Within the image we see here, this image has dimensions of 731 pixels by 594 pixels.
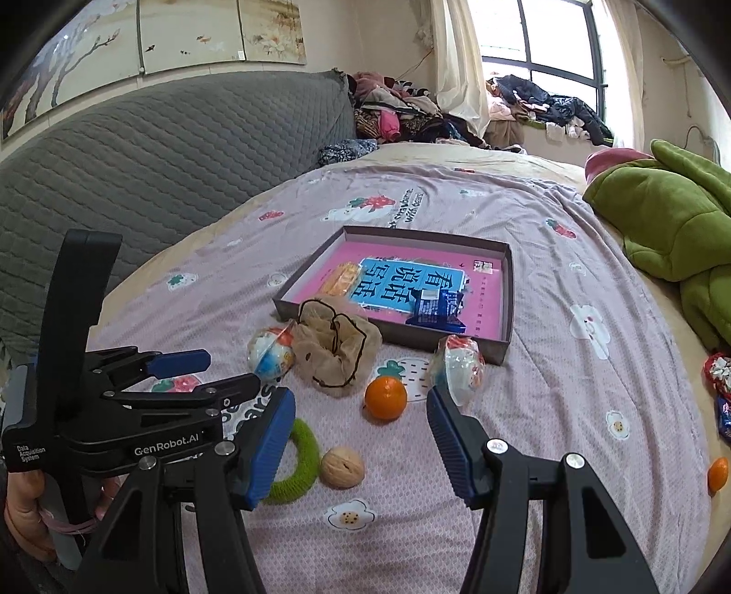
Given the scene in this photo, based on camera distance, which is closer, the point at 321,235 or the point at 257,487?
the point at 257,487

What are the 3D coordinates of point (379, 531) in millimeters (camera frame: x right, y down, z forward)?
(12, 153, 161)

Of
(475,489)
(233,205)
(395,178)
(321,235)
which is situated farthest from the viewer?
(233,205)

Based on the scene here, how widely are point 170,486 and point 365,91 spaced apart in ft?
7.052

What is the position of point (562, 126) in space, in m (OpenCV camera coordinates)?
(1.813, -1.756, 1.588)

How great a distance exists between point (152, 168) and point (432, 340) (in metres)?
0.867

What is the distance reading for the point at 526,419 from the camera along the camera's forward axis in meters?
0.213

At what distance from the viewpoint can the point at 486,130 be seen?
1853 mm

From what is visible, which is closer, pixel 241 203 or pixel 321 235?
pixel 321 235

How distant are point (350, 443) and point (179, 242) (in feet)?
2.480

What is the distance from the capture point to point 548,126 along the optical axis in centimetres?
166.0

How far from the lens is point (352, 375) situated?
24.8 centimetres

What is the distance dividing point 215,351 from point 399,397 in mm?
246

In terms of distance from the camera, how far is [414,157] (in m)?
1.100

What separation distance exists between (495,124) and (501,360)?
100.11 inches

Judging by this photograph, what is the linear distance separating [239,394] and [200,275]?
16.80 inches

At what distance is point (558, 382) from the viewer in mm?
232

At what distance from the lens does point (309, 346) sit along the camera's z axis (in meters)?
0.272

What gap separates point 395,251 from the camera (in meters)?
0.462

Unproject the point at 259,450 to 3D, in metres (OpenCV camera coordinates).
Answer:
(-0.032, 0.041, 0.077)

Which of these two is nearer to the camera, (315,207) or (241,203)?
(315,207)

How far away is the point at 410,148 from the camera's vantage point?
1279 mm

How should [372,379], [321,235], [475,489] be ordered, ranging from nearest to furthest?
[475,489]
[372,379]
[321,235]
